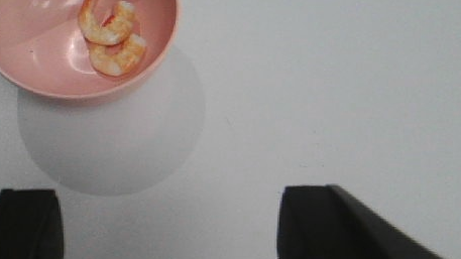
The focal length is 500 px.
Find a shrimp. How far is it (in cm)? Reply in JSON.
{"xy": [114, 65], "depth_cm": 36.1}
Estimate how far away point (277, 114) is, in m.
0.36
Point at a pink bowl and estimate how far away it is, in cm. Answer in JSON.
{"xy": [31, 39], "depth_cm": 36.7}
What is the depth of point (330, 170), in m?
0.35
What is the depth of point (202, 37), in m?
0.39
